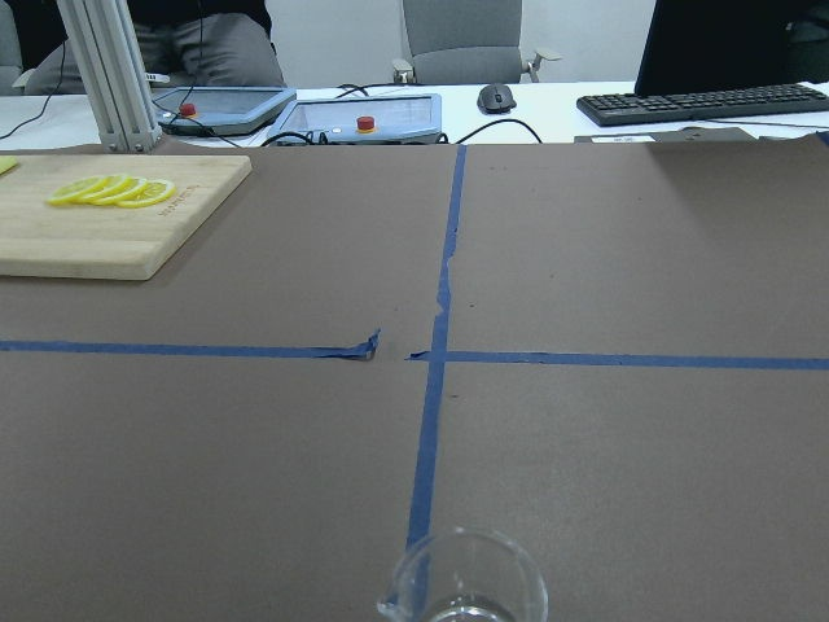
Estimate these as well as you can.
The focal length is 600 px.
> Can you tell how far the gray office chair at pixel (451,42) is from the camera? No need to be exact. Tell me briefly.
Its depth is about 88 inches.
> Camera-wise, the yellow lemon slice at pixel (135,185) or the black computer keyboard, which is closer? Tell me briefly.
Should be the yellow lemon slice.
